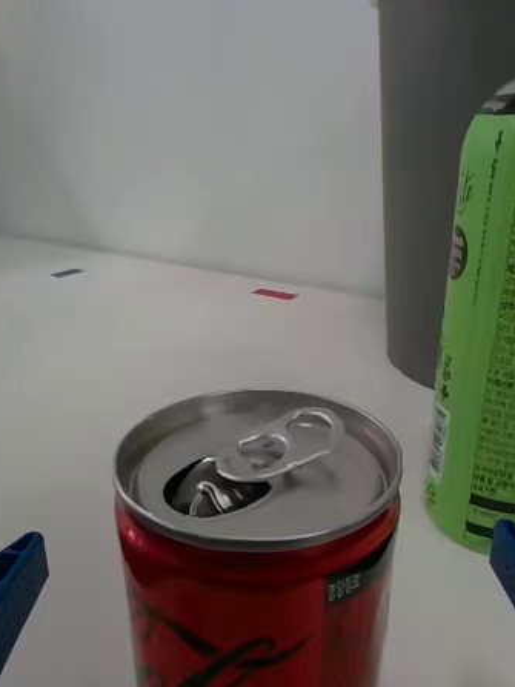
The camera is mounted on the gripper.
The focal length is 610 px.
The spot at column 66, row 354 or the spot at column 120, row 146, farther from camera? the spot at column 120, row 146
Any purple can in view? no
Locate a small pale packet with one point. The camera can't see the small pale packet from here.
